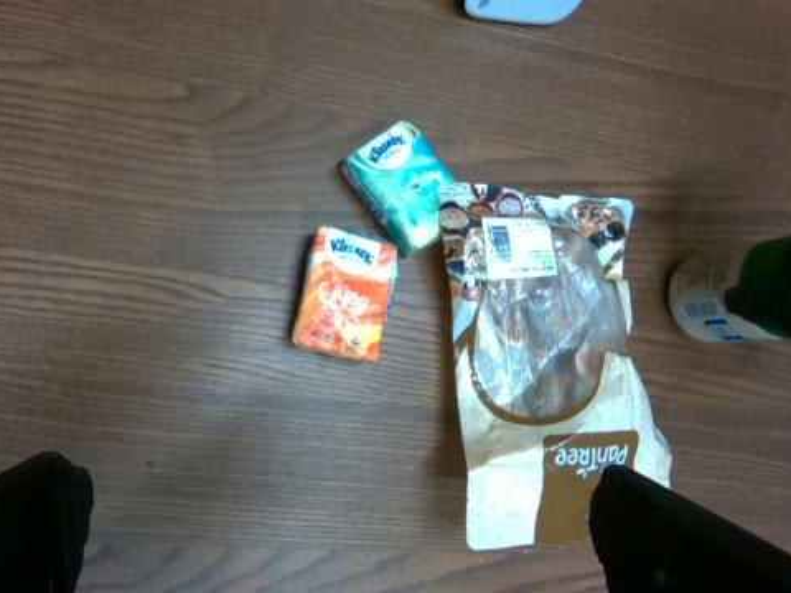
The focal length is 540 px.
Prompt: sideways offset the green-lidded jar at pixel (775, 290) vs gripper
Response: 266 mm right

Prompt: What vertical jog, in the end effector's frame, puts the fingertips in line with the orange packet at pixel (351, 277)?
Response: 57 mm down

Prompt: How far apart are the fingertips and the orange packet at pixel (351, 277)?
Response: 229 mm

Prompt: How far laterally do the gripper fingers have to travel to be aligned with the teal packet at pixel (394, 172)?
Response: 36 mm right

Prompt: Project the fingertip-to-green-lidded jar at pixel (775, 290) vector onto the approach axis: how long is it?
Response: 220 mm

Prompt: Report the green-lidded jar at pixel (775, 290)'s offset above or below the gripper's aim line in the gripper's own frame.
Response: 65 mm down

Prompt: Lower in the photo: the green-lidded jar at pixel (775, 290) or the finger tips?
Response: the finger tips

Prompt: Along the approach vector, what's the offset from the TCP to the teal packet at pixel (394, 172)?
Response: 268 mm

